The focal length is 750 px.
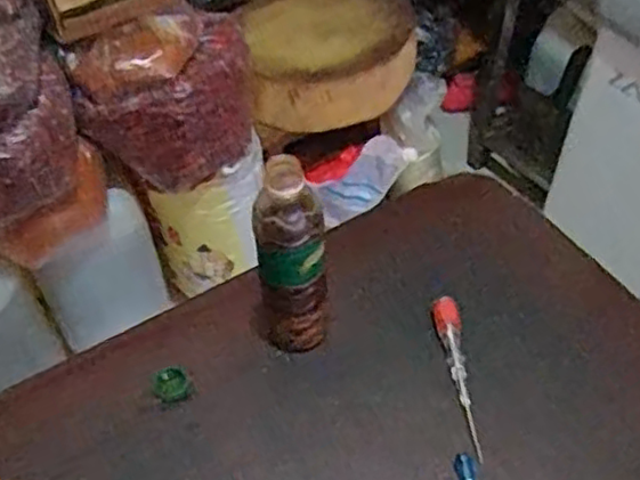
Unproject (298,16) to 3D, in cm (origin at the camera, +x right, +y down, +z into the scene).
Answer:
(-4.3, -43.8, 146.9)

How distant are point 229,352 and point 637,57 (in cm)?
80.1

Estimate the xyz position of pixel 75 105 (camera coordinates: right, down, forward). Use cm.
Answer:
(-37.5, -20.7, 114.6)

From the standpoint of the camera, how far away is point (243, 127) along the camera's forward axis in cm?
122.0

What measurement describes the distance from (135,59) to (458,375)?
75.5cm

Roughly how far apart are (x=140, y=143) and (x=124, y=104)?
65 millimetres

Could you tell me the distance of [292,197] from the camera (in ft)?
1.947

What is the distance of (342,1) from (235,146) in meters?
0.487

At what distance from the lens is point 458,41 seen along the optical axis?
2.083 m

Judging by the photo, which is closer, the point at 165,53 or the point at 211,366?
the point at 211,366

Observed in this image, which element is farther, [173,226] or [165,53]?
[173,226]

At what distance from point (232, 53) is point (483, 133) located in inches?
36.09

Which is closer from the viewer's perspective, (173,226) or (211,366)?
(211,366)

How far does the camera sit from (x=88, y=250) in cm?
124.6

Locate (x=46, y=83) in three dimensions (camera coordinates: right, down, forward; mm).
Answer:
(-413, -236, 1124)

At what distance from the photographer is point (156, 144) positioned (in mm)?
1192

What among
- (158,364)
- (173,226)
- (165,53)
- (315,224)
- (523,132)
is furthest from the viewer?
(523,132)

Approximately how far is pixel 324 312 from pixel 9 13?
2.270 feet

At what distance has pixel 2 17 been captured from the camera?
3.445 ft

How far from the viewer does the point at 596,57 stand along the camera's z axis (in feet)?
3.969

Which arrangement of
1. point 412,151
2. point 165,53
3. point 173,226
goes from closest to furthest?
point 165,53 → point 173,226 → point 412,151

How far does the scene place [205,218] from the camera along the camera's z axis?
1.360 meters

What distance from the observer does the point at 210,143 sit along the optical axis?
121.9cm
